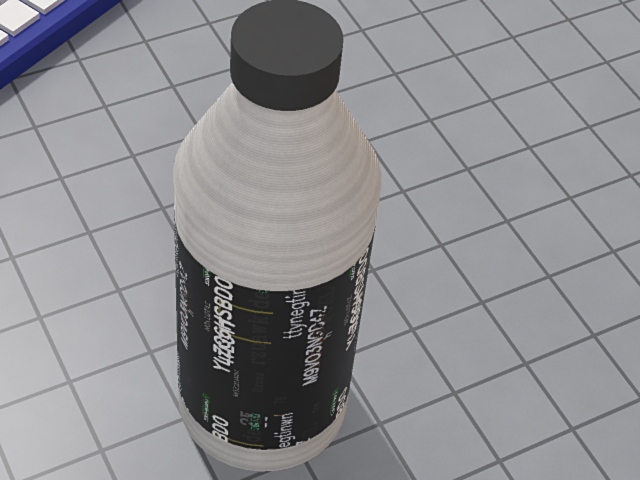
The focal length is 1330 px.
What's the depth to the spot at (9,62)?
574mm
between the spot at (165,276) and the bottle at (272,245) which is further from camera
The spot at (165,276)
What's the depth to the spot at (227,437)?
457mm
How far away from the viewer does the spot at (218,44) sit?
608mm
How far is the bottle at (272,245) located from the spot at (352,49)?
256mm
